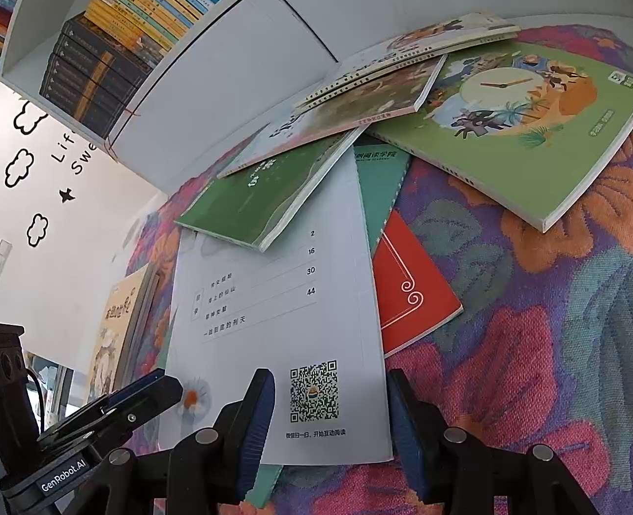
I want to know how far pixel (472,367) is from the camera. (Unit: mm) 99mm.
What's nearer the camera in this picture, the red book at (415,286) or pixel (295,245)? The red book at (415,286).
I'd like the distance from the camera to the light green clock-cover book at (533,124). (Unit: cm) 12.0cm.
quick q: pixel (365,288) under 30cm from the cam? Yes.
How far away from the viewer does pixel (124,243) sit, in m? 0.678m.
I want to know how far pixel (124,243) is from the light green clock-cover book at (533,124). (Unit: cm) 83.0cm.
